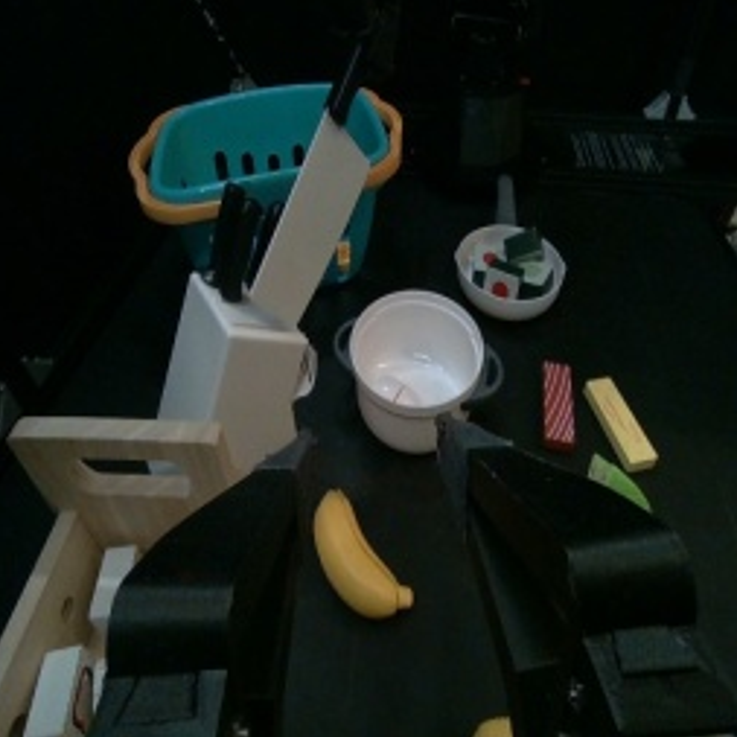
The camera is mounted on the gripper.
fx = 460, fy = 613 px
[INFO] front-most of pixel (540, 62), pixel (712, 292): pixel (712, 292)
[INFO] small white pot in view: 1
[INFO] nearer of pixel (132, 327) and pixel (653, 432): pixel (653, 432)
